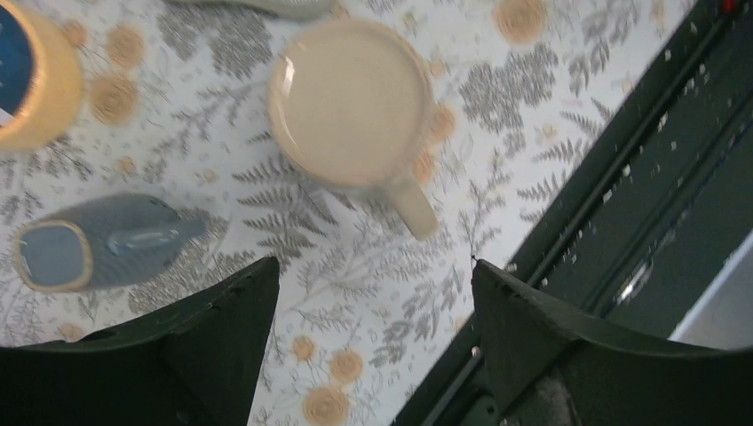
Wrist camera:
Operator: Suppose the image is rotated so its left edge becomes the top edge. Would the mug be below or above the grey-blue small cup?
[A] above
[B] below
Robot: B
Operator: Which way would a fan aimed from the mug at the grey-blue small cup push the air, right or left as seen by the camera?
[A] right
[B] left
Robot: B
